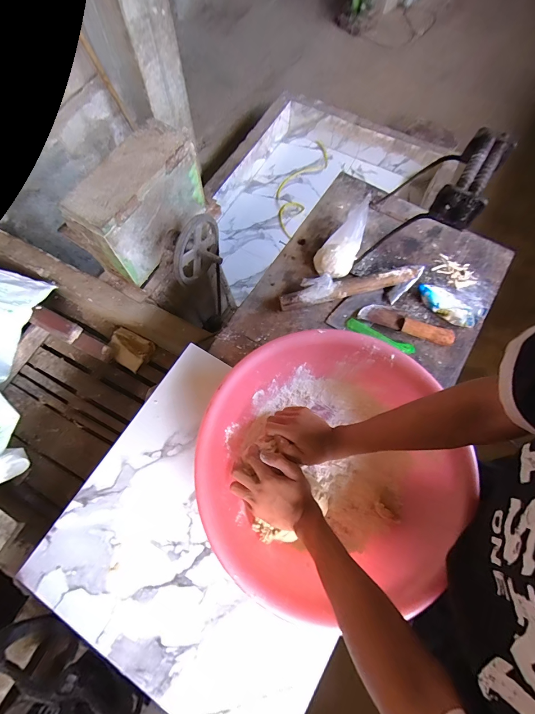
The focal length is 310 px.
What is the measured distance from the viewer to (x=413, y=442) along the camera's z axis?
0.423 m

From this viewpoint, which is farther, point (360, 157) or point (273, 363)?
point (360, 157)

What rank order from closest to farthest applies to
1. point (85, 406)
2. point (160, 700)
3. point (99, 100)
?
point (160, 700) → point (85, 406) → point (99, 100)

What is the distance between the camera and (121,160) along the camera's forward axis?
2.478ft

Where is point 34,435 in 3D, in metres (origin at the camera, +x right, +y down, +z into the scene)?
(-0.730, 0.248, 0.981)

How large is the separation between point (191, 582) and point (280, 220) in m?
1.811

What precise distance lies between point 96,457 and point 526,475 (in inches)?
41.18

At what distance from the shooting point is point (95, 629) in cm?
50.2

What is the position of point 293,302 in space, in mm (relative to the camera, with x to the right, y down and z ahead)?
(56, -118, 671)

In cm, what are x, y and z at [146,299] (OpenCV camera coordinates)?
(-36.2, -17.3, 94.0)

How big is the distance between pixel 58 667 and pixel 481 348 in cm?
184.7

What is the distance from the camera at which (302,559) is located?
49.0 centimetres

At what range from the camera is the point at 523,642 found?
0.233 metres

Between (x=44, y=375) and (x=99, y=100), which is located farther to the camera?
(x=99, y=100)

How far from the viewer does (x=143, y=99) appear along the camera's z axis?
137.8 cm

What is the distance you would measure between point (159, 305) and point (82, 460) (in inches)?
20.91

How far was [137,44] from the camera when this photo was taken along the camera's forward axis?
3.983ft

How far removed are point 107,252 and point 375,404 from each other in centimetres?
71.7

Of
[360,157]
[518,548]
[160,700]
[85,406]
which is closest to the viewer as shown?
[518,548]

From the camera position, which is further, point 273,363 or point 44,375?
point 44,375

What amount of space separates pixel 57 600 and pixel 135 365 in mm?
628

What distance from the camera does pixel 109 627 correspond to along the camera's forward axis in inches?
19.80

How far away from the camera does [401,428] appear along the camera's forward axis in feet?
1.396
